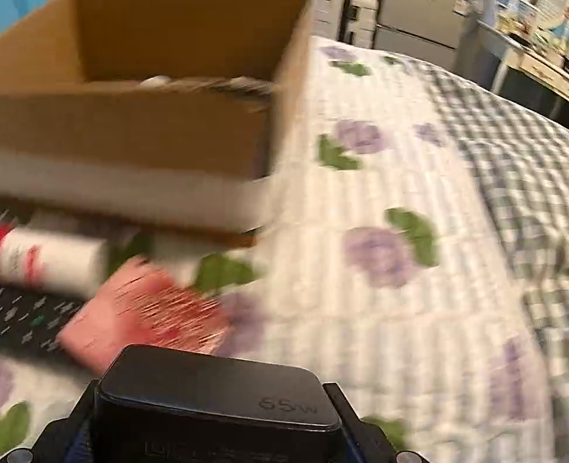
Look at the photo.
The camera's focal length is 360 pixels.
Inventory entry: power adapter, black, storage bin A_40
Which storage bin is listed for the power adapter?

The power adapter is listed under storage bin A_40.

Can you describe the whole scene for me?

A black power adapter is close to the camera, above a bed covered with a white quilted spread that has purple flowers and green leaves. An open cardboard box sits on the left, with a pinkish-red packet, a white cylinder with red markings and a black item with small light marks beside it. A checkered cloth lies along the right side, and there is some furniture in the background.

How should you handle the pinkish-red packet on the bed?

Grip it gently by its edges, since it looks light and could crumple or tear if squeezed hard.

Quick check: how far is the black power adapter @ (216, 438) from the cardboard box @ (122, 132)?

13.3 cm.

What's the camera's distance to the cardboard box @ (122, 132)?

14.9 cm.

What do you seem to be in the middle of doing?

I seem to be moving a black power adapter over a bed, perhaps to put it in the open cardboard box.

